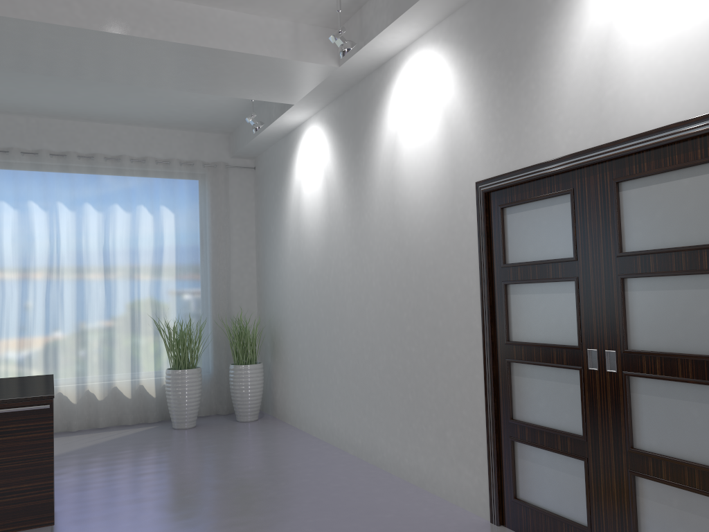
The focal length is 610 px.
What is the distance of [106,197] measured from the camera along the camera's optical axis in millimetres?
7066

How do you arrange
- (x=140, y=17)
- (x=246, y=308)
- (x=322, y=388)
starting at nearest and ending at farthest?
(x=140, y=17)
(x=322, y=388)
(x=246, y=308)

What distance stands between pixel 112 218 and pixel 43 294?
3.69 feet

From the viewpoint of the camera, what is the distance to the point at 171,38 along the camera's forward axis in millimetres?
4293

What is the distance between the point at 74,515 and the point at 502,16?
4138 millimetres

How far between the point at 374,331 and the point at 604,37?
2824 millimetres

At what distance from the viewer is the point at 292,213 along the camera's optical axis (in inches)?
263

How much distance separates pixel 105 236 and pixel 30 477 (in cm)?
389

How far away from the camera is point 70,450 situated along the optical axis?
5.89 meters

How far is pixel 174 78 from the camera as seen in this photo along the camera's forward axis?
16.4 ft

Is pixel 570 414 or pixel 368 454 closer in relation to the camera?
pixel 570 414

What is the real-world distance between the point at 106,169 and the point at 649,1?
606cm

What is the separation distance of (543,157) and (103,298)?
213 inches

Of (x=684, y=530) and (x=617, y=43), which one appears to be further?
(x=617, y=43)

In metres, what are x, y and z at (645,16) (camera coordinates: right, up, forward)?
(1.29, 1.10, 2.71)

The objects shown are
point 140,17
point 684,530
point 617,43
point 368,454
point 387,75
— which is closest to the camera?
point 684,530

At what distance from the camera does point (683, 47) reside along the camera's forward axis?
2.55m

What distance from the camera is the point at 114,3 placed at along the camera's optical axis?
13.6 ft

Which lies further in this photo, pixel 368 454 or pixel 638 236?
pixel 368 454

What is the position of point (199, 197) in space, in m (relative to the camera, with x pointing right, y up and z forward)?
(-1.89, 0.84, 7.50)

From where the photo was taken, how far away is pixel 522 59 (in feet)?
11.2

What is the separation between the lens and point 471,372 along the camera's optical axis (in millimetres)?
3854

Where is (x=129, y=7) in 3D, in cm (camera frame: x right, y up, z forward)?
(-153, 176, 418)
